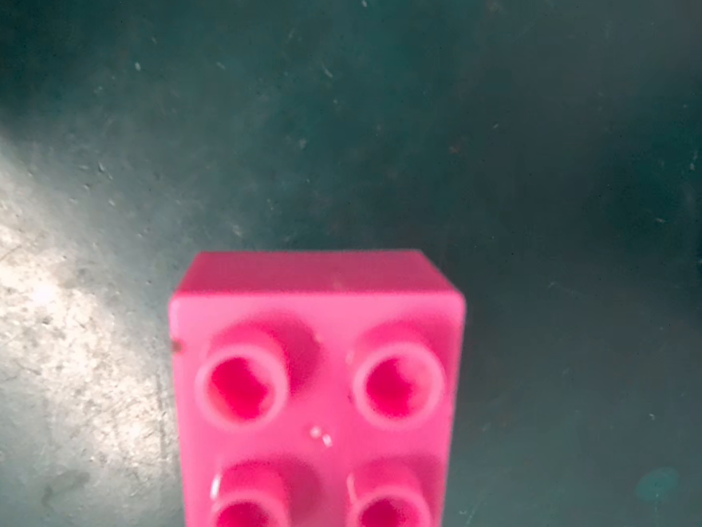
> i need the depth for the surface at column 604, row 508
About 19.2 centimeters.
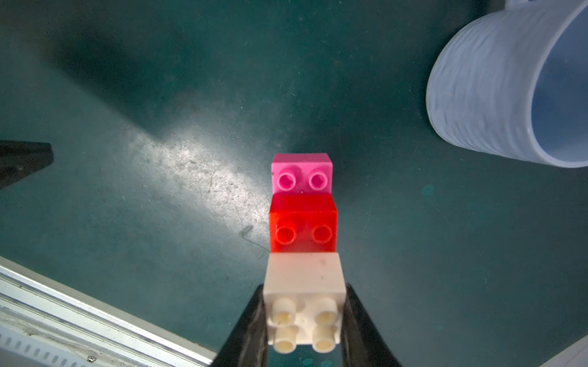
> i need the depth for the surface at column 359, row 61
About 18.1 centimeters.
